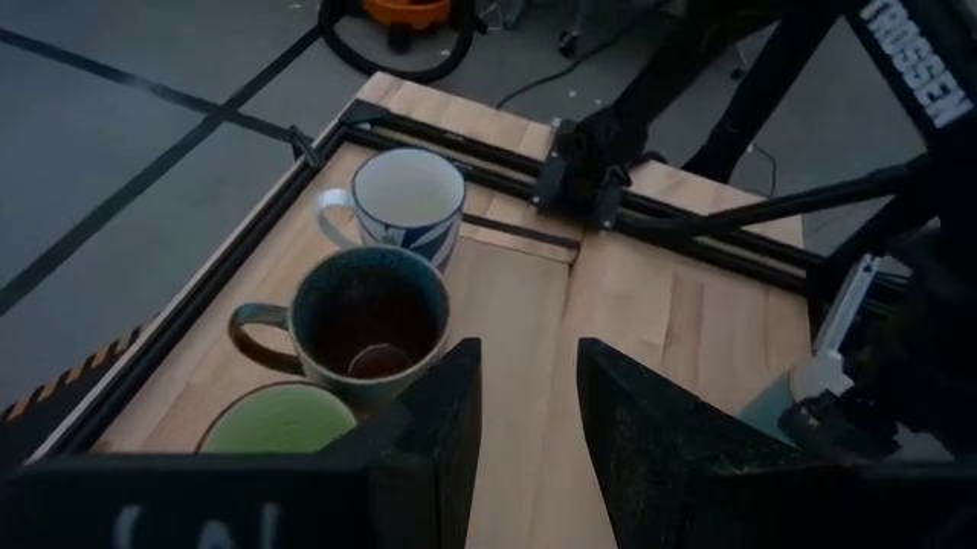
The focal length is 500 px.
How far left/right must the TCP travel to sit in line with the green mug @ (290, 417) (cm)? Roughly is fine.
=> It comes to 13 cm to the left.
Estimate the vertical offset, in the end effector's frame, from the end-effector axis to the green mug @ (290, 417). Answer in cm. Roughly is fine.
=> Move the gripper 12 cm down.
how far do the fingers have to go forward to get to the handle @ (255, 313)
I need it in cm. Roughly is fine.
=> 18 cm ahead.
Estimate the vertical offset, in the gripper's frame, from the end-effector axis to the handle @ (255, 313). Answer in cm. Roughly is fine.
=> Move the gripper 7 cm down.
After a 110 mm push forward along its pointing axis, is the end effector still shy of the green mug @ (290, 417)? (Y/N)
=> Y
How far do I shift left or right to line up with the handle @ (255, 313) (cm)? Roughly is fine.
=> 16 cm to the left, roughly.
